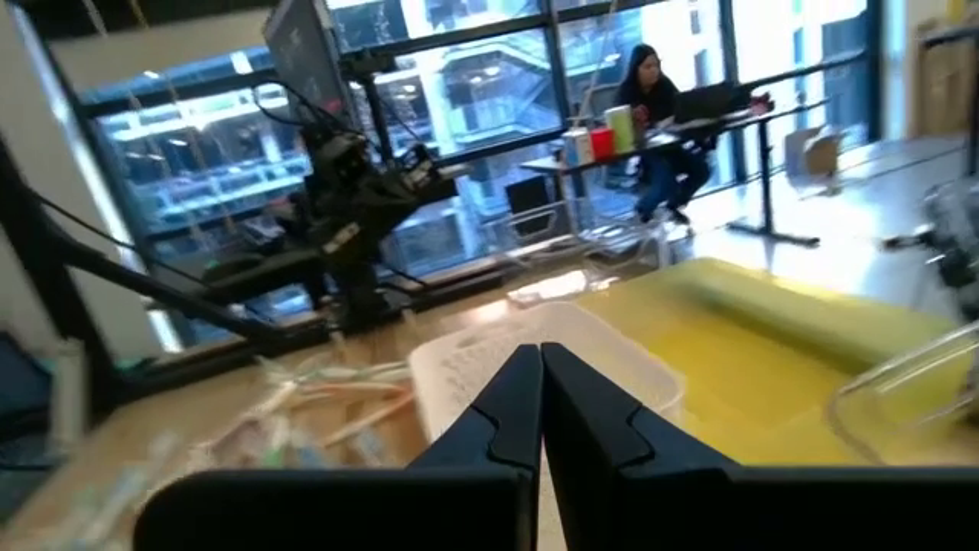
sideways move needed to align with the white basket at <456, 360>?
left: 50 millimetres
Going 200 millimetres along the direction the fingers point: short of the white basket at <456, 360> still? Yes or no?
yes
